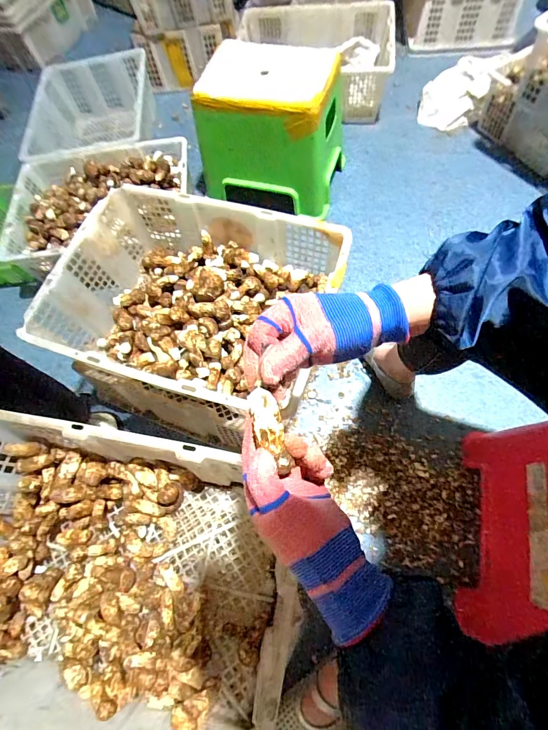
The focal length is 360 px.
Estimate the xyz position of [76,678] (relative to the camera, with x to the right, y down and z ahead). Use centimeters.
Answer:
(-26.6, 42.3, 48.9)

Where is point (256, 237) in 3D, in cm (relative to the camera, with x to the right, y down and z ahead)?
(-3.3, -24.5, 69.5)

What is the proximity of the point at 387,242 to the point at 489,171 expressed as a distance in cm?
36.3

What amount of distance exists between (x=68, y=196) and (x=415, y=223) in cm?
100.5

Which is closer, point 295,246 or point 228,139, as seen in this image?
point 295,246

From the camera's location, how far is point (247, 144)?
3.247 ft

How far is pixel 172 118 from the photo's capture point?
1.437 m

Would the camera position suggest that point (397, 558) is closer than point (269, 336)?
No

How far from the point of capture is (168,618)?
0.506 meters

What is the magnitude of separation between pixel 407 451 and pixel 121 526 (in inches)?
22.27

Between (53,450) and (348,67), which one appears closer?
(53,450)

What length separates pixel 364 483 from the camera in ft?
2.472

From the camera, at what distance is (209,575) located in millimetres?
542

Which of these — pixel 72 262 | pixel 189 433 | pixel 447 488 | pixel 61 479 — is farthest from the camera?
pixel 189 433

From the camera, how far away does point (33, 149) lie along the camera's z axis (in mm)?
1160

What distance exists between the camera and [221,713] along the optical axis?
1.597 feet

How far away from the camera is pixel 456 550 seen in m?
0.692

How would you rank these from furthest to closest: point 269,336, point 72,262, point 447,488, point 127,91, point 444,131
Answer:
1. point 127,91
2. point 444,131
3. point 447,488
4. point 72,262
5. point 269,336

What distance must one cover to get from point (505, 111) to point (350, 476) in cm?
107.9

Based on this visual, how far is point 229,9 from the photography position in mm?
1569

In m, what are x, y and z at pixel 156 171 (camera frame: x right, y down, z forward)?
(-0.336, -0.552, 1.033)

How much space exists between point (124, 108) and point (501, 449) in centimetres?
190.1

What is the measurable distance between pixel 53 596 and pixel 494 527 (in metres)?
0.712
